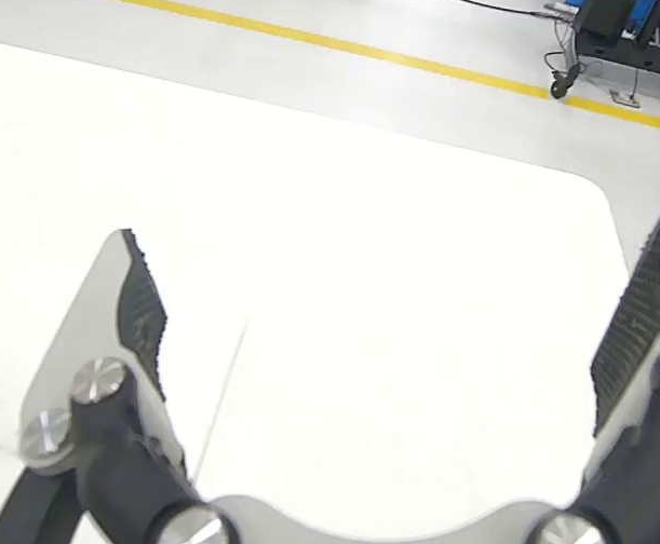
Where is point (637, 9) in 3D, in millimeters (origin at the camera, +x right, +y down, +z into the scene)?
(1486, -1257, 2219)

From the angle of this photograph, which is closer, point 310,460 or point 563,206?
point 310,460

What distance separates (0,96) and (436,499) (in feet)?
1.69

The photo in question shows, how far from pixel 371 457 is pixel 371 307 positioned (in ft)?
0.36

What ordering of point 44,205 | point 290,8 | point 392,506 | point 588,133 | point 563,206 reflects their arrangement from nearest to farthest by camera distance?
point 392,506 → point 44,205 → point 563,206 → point 588,133 → point 290,8

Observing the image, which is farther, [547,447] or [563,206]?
[563,206]

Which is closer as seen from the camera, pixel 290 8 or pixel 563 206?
pixel 563 206

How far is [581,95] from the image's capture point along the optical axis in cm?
206.9

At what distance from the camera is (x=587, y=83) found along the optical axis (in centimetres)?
214.1

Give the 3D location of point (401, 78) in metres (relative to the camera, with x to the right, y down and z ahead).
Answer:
(0.288, -0.785, 1.973)

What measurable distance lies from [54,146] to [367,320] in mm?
315

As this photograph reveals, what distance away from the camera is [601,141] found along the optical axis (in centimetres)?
187.6

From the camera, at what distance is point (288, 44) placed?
202.3cm

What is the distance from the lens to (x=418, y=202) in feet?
1.55

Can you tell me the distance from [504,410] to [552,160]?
164.2cm

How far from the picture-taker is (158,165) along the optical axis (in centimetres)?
45.5

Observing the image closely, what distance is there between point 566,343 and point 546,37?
252.2 cm

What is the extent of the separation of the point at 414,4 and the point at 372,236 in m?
2.44

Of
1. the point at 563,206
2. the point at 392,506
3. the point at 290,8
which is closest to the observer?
the point at 392,506

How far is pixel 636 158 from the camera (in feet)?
6.07

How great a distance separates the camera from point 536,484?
0.33 metres

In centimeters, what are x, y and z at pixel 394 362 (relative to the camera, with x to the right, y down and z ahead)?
(4.5, 5.9, 36.5)

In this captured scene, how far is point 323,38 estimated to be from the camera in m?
2.09
